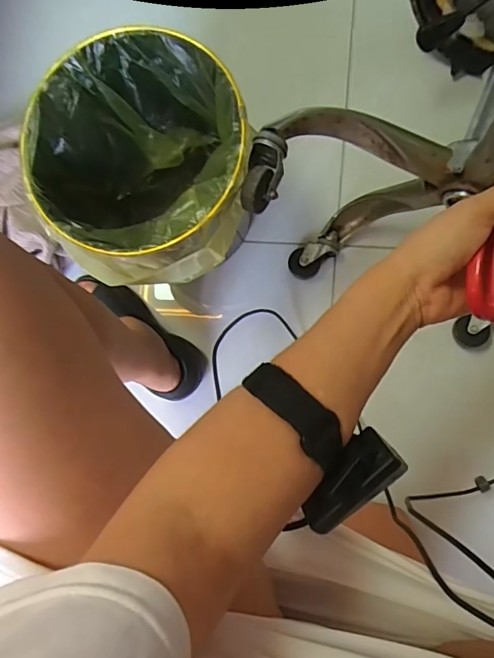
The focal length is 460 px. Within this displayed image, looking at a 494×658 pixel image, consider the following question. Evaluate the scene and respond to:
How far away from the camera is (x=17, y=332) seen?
273 millimetres

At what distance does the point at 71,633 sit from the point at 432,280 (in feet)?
0.86

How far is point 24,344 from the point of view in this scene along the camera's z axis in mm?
275

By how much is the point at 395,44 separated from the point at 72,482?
75.2 cm

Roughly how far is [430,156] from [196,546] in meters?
0.44

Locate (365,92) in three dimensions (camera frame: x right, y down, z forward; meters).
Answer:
(0.183, -0.366, 0.718)

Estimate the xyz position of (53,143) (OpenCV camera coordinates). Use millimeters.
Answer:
(-219, -210, 525)

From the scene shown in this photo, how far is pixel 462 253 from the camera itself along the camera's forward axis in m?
0.29

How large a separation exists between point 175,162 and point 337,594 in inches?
22.09

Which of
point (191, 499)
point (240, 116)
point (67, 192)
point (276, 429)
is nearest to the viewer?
point (191, 499)

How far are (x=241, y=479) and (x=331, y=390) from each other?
0.07 meters

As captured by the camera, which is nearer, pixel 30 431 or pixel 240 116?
pixel 30 431

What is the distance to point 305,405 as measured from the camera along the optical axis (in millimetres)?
260

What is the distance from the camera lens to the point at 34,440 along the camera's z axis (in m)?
0.27

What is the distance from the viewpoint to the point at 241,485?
233 mm

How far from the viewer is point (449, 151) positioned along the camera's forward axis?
485mm

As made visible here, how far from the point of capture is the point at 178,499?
0.731 ft

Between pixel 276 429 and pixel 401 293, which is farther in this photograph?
pixel 401 293

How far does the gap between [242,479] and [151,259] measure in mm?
330

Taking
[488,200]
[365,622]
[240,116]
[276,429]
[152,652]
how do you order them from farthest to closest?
[240,116] > [365,622] > [488,200] > [276,429] > [152,652]

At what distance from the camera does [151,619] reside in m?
0.17

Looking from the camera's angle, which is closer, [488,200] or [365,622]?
[488,200]

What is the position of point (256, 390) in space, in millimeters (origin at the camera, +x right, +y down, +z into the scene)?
(6, 34, 259)
